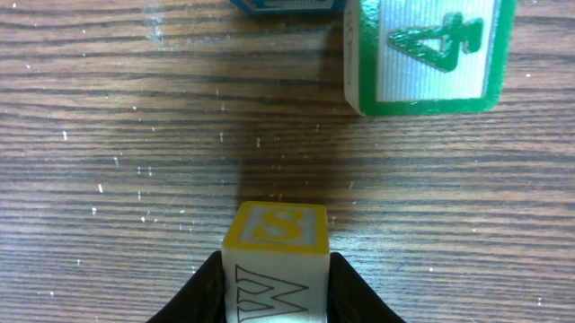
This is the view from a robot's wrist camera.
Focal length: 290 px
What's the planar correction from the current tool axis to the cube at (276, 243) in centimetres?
Jog 0.2 cm left and 1.6 cm up.

